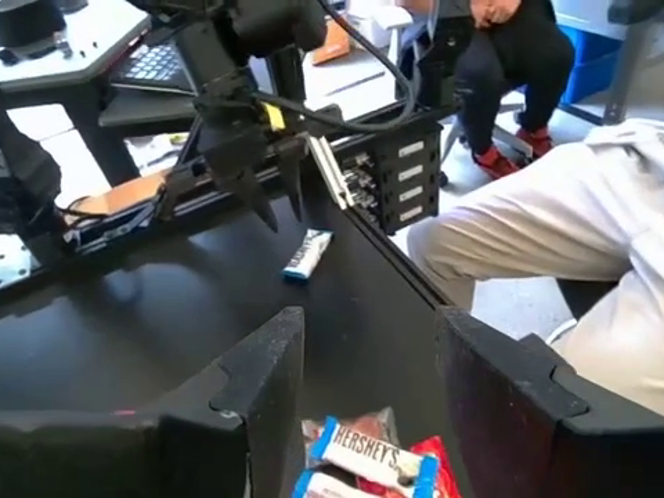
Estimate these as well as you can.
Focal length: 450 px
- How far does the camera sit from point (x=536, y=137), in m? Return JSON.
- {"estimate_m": 1.90}
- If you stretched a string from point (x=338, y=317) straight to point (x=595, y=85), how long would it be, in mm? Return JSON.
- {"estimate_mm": 2165}
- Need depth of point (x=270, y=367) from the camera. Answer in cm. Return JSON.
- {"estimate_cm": 7}
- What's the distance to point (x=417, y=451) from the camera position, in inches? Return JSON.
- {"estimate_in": 14}
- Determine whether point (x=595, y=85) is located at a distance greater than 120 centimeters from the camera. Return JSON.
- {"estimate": true}
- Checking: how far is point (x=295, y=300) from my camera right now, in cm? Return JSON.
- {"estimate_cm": 49}
